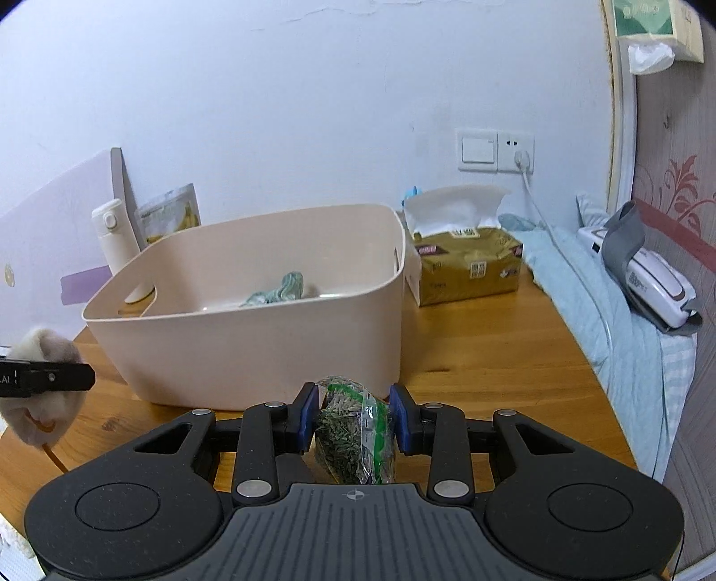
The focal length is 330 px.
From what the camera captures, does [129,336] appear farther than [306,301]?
Yes

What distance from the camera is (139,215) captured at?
1.511ft

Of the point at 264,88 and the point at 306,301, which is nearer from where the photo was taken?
the point at 306,301

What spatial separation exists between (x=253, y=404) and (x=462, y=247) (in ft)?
0.90

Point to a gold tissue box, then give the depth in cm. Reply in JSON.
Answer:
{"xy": [466, 264], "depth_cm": 35.7}

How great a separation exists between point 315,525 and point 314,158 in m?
0.70

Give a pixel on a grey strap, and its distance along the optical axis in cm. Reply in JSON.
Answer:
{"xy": [623, 240], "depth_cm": 40.4}

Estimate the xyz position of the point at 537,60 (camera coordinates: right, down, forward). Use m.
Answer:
(0.376, -0.527, 0.460)

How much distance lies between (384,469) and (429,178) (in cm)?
65.5

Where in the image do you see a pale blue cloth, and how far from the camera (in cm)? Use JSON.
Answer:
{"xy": [640, 372], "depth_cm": 35.0}

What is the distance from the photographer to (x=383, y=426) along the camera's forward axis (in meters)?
0.11

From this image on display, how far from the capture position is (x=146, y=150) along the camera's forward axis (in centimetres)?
62.3

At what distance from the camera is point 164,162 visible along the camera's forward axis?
644 mm

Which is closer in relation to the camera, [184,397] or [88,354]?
[184,397]

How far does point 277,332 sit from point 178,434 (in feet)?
0.43

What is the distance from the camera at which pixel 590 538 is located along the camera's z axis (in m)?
0.04

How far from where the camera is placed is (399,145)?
0.61 m

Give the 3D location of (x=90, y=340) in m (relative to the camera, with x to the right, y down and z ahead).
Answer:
(-0.433, 0.041, 0.419)

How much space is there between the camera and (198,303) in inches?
16.79

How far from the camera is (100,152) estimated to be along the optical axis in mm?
587
